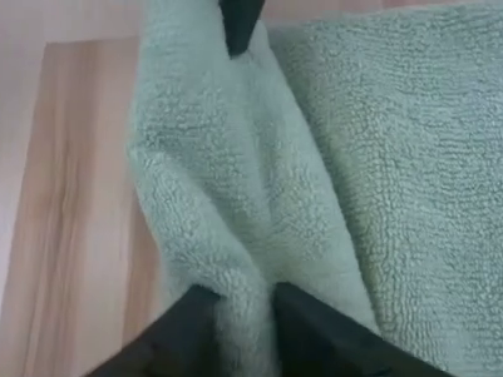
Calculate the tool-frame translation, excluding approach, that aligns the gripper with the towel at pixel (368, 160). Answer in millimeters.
Right 41 mm, up 31 mm.
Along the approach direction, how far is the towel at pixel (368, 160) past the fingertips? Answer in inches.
Roughly 1.2 in.
